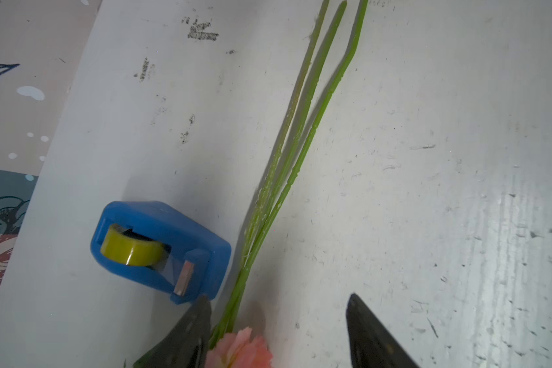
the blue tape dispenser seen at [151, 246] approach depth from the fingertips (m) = 0.078
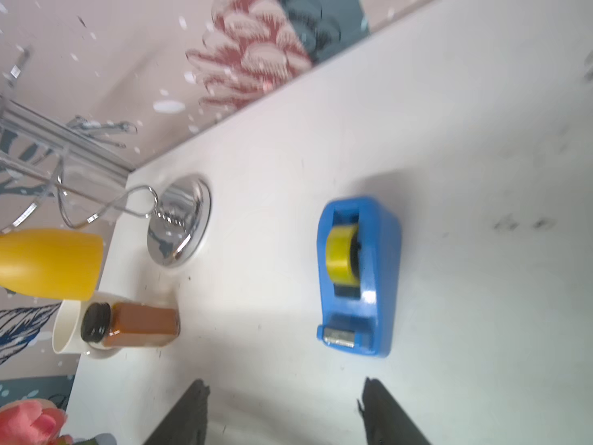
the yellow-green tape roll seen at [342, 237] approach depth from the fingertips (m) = 0.121
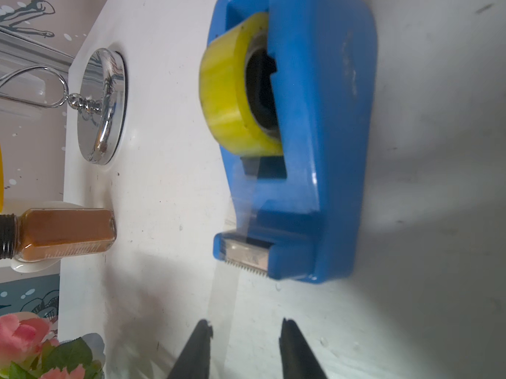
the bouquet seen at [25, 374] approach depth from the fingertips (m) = 0.064
